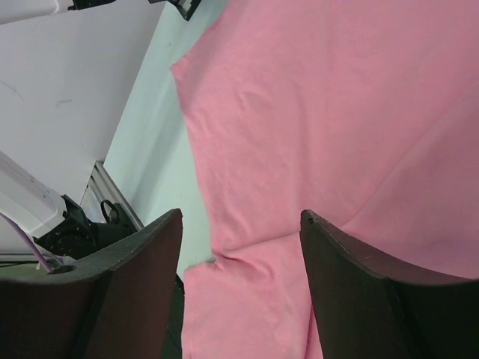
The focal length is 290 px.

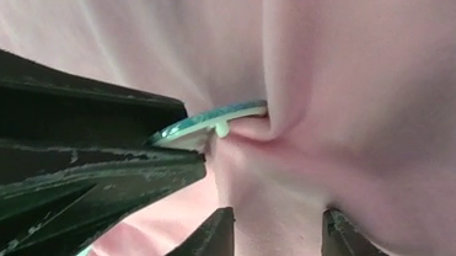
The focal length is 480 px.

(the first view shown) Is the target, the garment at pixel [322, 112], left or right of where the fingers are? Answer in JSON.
{"value": "right"}
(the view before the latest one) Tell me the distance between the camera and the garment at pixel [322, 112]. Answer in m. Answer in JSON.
{"value_m": 0.307}
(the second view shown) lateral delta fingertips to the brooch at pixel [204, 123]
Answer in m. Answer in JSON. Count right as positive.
{"right_m": -0.022}
